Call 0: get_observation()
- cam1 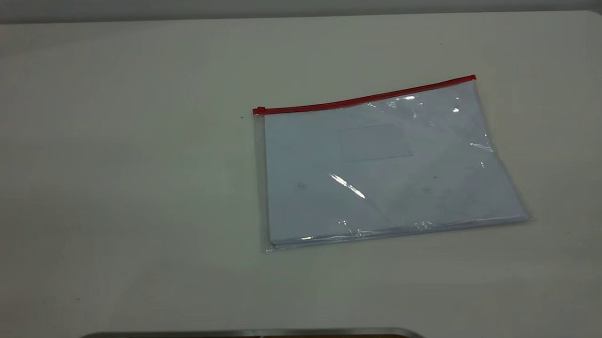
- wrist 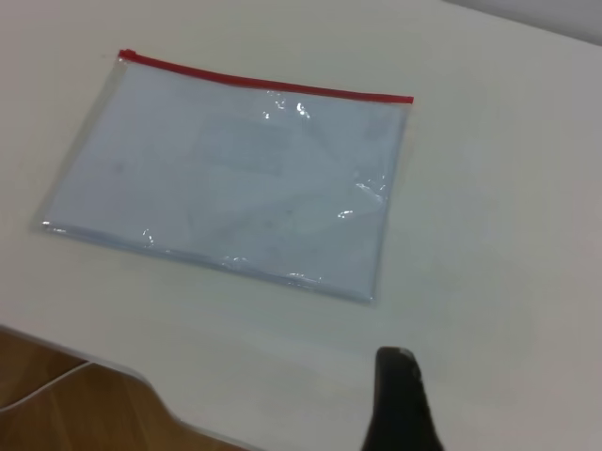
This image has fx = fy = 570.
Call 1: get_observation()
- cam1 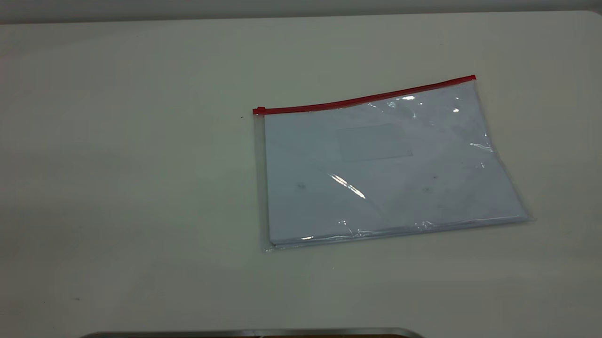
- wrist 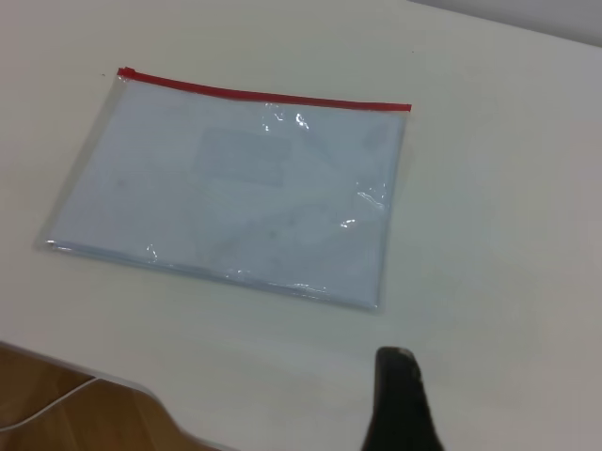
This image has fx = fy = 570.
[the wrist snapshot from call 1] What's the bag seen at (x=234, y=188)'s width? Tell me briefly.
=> The bag seen at (x=234, y=188) is roughly 31.5cm across.
